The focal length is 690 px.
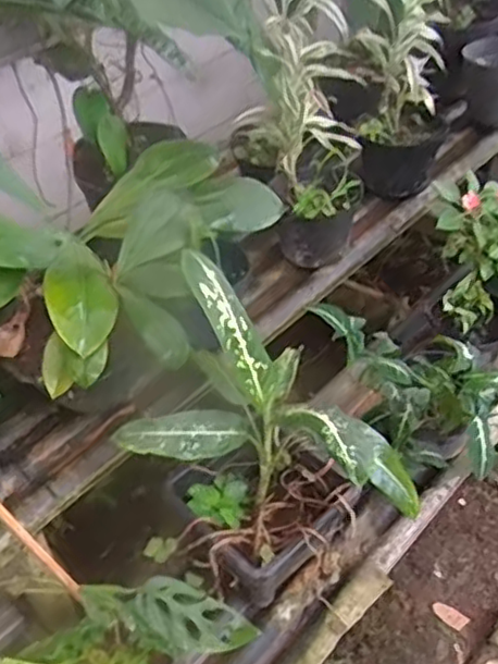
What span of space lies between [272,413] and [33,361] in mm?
355

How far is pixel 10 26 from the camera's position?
4.203 feet

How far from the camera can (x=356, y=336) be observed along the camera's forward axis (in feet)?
3.89

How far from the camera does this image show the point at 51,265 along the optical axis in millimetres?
943

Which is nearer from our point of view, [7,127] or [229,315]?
[229,315]

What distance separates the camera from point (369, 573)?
1155mm

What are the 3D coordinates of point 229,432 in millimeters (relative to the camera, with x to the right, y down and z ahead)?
(-26, 142, 948)

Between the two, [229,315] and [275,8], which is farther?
[275,8]

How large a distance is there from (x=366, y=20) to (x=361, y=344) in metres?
0.68

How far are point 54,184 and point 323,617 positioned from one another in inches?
41.30

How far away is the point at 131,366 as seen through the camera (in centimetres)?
106.0

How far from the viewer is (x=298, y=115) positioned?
121.4cm

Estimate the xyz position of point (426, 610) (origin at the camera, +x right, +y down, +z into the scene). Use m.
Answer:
(0.431, 0.675, 1.599)

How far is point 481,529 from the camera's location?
5.711 feet

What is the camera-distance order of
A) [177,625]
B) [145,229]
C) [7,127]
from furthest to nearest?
[7,127]
[145,229]
[177,625]

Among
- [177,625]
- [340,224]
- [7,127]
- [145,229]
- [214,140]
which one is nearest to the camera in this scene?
[177,625]

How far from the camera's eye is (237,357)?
90.0 centimetres

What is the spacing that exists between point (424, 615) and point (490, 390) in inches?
29.02

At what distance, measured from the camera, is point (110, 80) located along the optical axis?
1.33 metres

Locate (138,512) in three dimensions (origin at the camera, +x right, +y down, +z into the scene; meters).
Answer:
(-0.312, 0.515, 1.916)

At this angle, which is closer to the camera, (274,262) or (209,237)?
(209,237)

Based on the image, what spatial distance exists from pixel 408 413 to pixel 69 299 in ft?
1.80

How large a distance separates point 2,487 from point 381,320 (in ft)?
5.21
